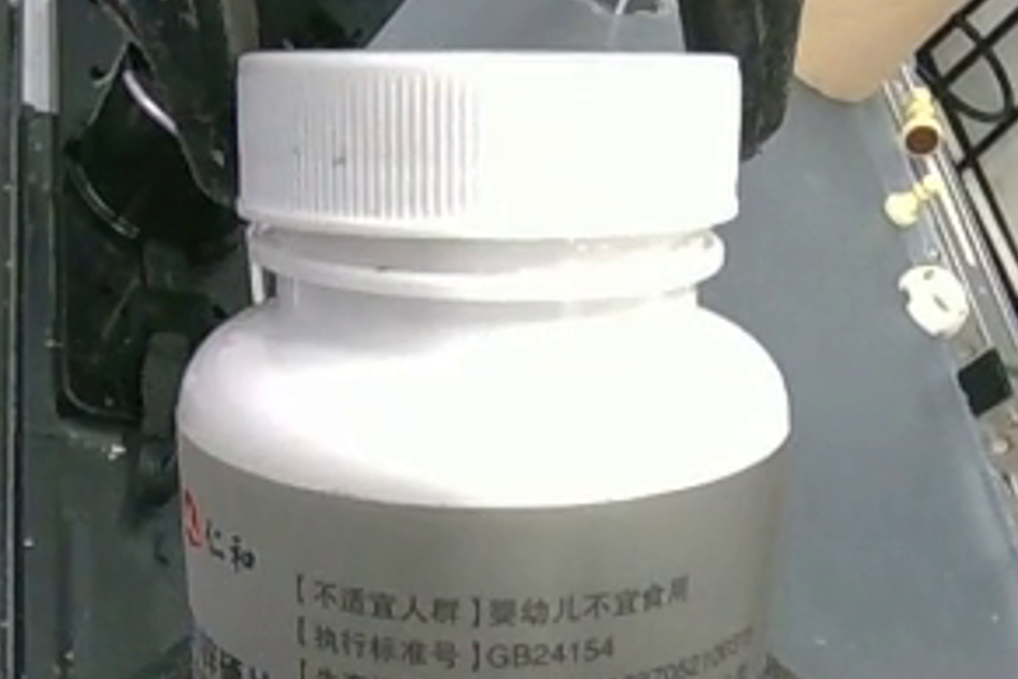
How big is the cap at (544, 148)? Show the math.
Actual size ≈ 3.6 cm
Edges: (239, 148), (736, 148)
Apparent size = 736 − 239 = 497 px
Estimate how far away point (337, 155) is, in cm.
9.4
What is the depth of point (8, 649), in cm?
39.6
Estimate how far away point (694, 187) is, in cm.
9.8
